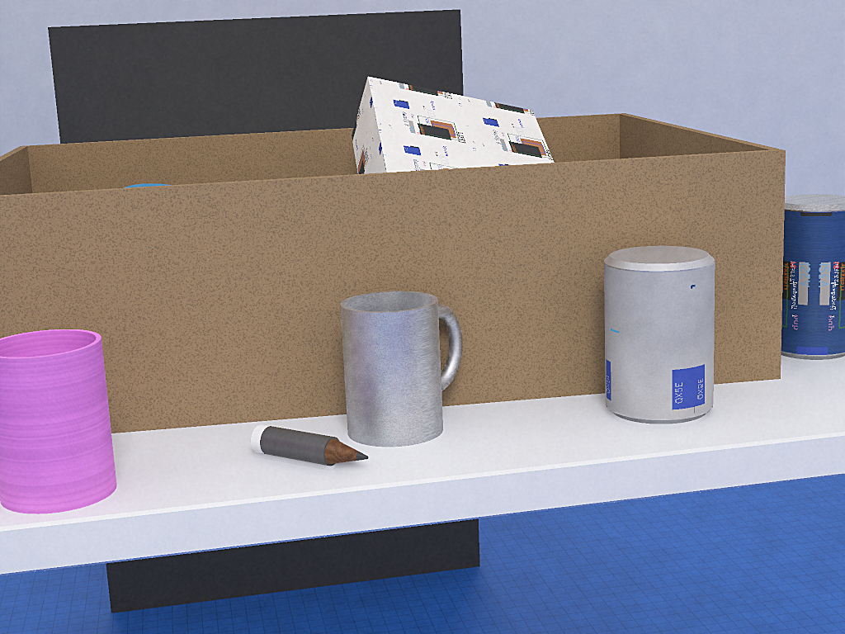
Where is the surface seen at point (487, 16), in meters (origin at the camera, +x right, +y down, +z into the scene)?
(0.169, -0.785, 3.300)

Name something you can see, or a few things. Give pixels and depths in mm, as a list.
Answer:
- mug [396,366]: 819 mm
- marker [302,446]: 801 mm

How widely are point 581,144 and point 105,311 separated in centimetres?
59.0

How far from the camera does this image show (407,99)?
112.2 centimetres

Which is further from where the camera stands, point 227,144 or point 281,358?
point 227,144

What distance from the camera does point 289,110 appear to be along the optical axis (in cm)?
238.3

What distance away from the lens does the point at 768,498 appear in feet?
9.73

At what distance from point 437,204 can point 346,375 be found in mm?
137

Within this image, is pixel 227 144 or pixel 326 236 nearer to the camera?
pixel 326 236

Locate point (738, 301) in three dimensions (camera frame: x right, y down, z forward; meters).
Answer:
(0.231, -0.011, 0.925)

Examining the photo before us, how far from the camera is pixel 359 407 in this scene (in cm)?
83.4

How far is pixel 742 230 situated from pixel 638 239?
7.7cm

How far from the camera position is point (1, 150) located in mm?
3473

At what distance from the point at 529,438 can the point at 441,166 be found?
0.29m

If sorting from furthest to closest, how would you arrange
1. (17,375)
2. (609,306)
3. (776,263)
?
1. (776,263)
2. (609,306)
3. (17,375)

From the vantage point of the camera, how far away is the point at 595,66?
130.34 inches

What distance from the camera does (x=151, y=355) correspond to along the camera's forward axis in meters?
0.88

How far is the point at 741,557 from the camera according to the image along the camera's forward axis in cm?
265.4
